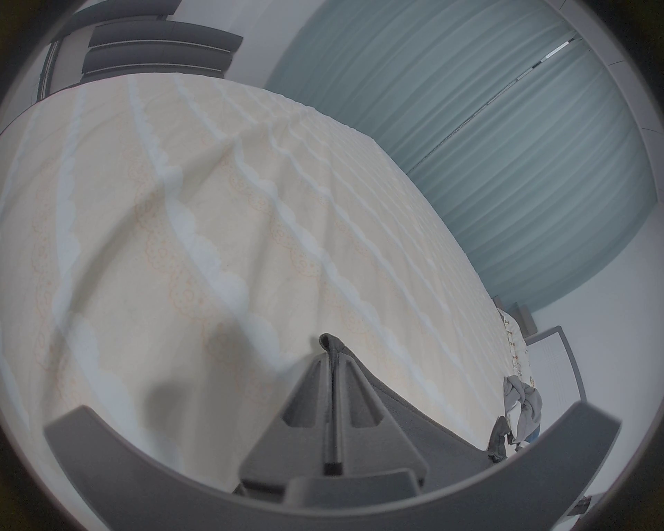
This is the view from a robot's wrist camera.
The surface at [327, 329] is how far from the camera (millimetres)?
116 millimetres
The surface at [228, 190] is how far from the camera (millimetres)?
119 millimetres
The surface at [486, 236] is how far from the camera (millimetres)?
1085 millimetres
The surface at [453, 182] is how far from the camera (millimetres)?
1043 millimetres
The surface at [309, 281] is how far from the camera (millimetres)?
127 millimetres
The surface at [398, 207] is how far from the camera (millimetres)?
373 millimetres
